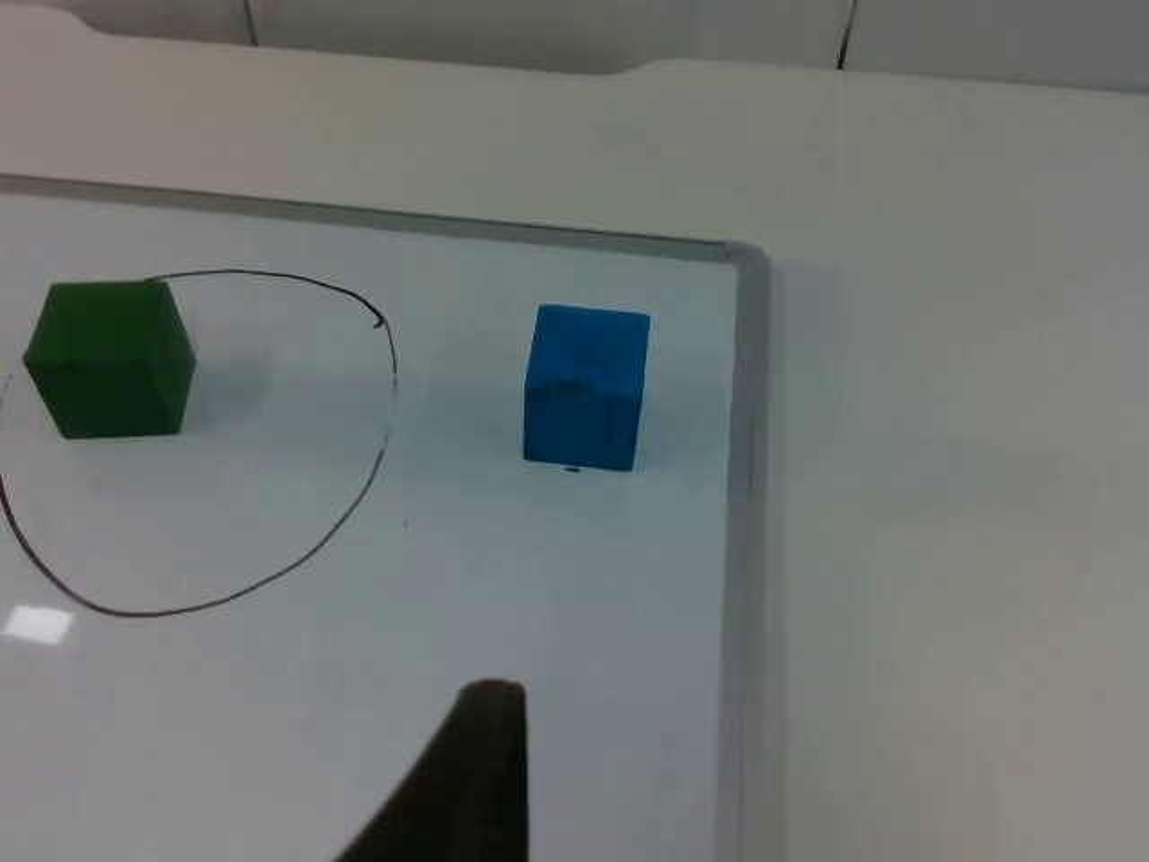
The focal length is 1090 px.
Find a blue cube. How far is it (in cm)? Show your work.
Pixel: (586, 385)
Opposite edges: (575, 469), (593, 308)
Apparent span = √((593 - 575)² + (469 - 308)²) = 162 px
Actual span ≈ 7.1 cm
Depth = focal length · actual span / apparent span = 1090 · 7.1 / 162 = 47.8 cm
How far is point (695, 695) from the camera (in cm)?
41.0
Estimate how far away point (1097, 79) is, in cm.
71.6
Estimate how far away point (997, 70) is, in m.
0.718
